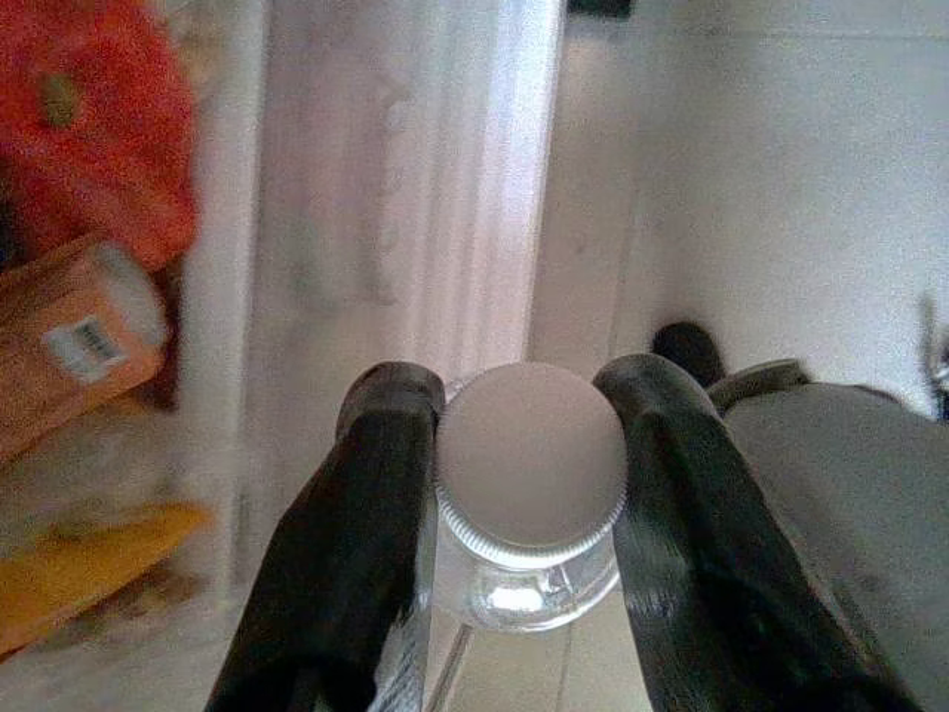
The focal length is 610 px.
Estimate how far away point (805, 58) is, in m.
0.593
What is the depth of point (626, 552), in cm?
8.3
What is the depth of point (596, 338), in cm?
66.4
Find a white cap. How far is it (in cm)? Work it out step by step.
Pixel: (530, 479)
Edge pixels: (531, 364), (531, 567)
Span in pixels = 567 - 364 = 203 px
Real span ≈ 2.8 cm
Distance = focal length * real span / span in pixels = 610 * 2.8 / 203 = 8.4 cm
